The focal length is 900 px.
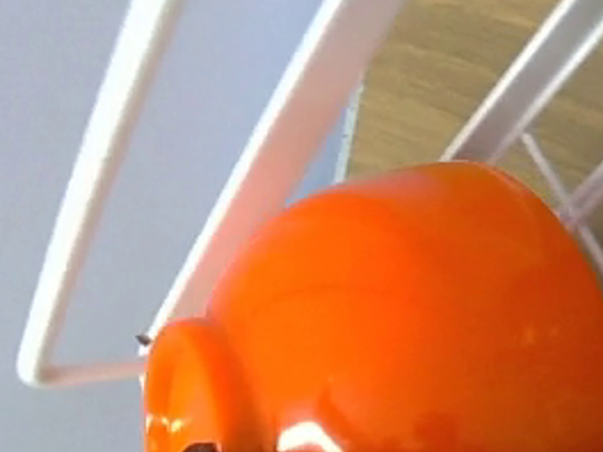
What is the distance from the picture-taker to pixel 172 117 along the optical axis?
0.359 metres

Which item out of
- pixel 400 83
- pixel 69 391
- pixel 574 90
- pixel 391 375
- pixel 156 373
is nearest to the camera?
pixel 391 375

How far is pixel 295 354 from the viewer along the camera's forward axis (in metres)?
0.134

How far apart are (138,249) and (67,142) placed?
0.052m

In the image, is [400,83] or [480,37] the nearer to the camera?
[480,37]

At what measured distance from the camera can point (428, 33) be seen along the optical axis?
1.005 ft

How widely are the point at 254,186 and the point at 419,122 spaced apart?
0.134 metres

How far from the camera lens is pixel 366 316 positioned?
0.132m

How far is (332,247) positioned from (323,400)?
2.6 centimetres

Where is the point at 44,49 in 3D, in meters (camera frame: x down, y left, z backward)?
(-0.057, 0.082, -0.327)

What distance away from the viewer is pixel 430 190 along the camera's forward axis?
0.498 ft

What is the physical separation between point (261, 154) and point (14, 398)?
0.229 metres

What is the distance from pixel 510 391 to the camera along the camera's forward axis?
12.7cm

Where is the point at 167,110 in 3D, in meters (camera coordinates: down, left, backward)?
(-0.041, 0.048, -0.357)

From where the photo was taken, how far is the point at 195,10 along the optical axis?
0.347 m

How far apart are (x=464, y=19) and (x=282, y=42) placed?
0.311ft

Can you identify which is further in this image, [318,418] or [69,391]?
[69,391]

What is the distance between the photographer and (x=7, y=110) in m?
0.329

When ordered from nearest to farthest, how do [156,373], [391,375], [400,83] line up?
[391,375] → [156,373] → [400,83]

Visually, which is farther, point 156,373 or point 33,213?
point 33,213

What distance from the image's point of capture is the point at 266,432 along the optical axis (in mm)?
133

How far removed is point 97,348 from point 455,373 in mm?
274

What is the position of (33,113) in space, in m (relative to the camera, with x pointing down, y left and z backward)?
(-0.037, 0.089, -0.332)
